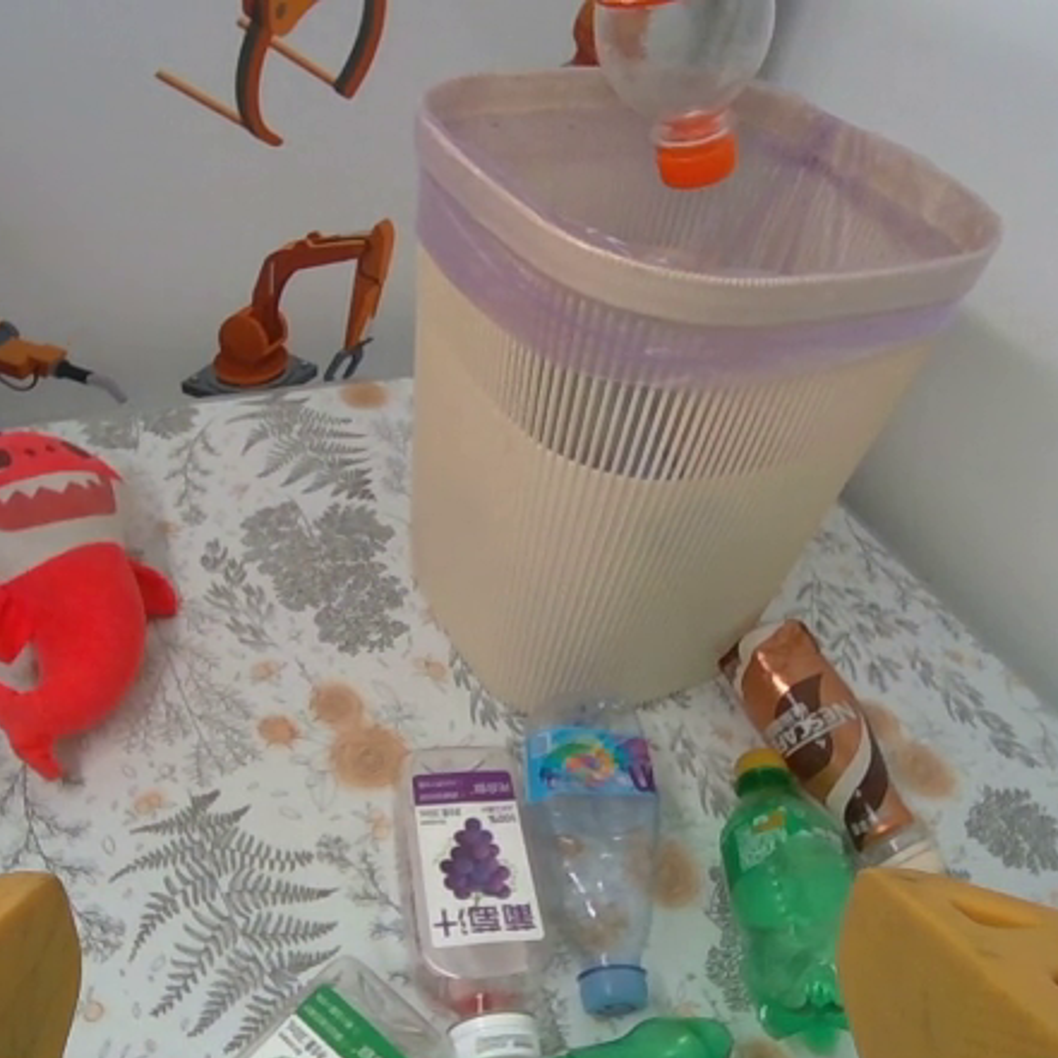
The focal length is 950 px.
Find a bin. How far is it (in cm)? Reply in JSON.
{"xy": [692, 481], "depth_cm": 44.3}
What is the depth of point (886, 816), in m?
0.51
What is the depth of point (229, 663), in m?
0.58
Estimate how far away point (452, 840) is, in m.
0.46
